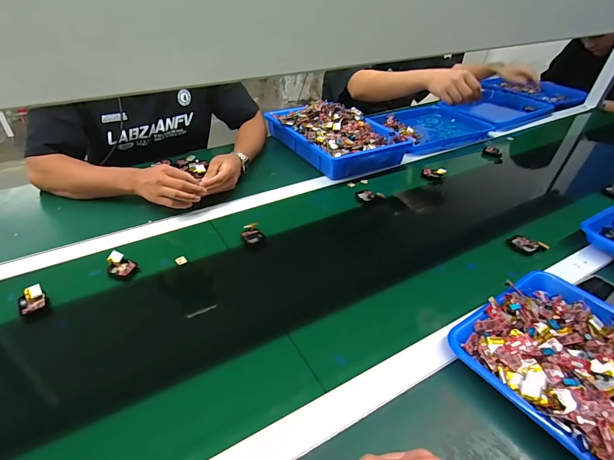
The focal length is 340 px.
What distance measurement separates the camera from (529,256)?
658mm

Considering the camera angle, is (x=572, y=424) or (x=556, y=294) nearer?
(x=572, y=424)

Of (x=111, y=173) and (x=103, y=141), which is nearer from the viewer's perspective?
(x=111, y=173)

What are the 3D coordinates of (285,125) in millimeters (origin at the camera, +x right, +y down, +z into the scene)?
(-64, -281, 917)

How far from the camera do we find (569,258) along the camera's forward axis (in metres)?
0.67

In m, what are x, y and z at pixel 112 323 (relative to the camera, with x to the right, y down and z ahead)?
(-0.480, 0.230, 0.797)

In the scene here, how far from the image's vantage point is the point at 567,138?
4.789 ft

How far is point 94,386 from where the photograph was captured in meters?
0.75

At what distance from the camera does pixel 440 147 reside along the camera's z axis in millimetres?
1001

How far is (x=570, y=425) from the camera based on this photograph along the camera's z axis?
38.3 cm

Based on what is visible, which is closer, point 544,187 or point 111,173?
point 111,173

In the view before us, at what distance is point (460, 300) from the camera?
2.136 feet

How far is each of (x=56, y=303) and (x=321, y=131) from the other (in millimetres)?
696

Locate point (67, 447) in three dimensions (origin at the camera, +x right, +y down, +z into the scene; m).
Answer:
(-0.284, 0.257, 0.378)

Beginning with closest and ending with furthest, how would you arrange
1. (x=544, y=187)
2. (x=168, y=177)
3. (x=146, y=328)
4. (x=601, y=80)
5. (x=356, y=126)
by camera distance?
(x=168, y=177), (x=146, y=328), (x=356, y=126), (x=601, y=80), (x=544, y=187)

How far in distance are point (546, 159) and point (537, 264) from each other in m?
1.16

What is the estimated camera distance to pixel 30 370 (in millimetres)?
635

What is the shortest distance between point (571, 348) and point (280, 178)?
1.937 feet

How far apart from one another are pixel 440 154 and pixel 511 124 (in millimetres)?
309

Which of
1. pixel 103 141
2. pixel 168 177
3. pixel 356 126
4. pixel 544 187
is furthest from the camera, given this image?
pixel 544 187

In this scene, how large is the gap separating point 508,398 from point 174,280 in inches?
33.67

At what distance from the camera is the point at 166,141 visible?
2.782ft

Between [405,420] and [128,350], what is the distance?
710 millimetres
